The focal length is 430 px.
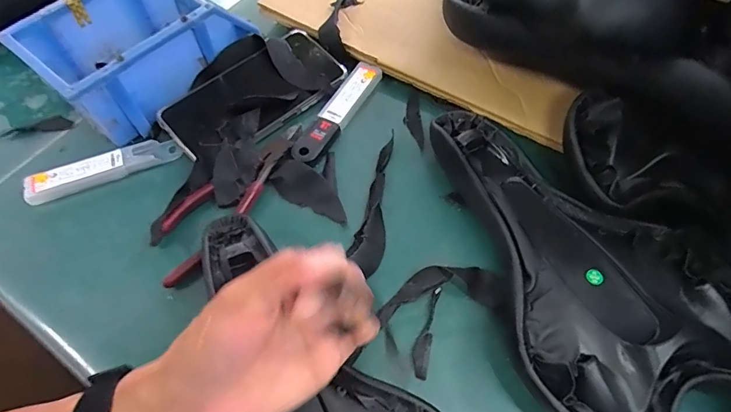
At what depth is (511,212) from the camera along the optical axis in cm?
30.6

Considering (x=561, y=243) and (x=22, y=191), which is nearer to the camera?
(x=561, y=243)

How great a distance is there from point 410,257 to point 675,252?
0.17 metres

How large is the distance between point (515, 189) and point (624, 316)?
108mm

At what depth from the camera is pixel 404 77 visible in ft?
1.38

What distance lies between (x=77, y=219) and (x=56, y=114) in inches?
5.13

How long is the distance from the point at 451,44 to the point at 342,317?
31.7 centimetres

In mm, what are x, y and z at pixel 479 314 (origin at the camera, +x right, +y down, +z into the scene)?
(80, 76, 306)

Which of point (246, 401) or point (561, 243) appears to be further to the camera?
point (561, 243)

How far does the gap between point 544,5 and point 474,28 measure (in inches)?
2.98

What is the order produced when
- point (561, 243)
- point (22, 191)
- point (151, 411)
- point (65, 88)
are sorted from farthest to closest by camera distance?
1. point (22, 191)
2. point (65, 88)
3. point (561, 243)
4. point (151, 411)

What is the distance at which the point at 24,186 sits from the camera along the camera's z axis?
14.68 inches

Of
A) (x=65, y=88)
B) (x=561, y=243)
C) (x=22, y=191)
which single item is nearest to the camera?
(x=561, y=243)

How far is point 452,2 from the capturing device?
15.16 inches

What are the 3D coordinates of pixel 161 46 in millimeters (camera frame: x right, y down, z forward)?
(-171, -133, 364)

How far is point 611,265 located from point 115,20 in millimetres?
489

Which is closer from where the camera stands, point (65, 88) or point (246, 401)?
point (246, 401)

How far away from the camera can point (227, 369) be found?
0.21 m

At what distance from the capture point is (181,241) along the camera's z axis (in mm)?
347

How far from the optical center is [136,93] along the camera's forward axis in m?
0.38

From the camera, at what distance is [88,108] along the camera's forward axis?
0.36 metres

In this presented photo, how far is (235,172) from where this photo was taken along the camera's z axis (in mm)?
363

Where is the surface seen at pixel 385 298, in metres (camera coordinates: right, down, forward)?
(0.014, 0.067, 0.315)
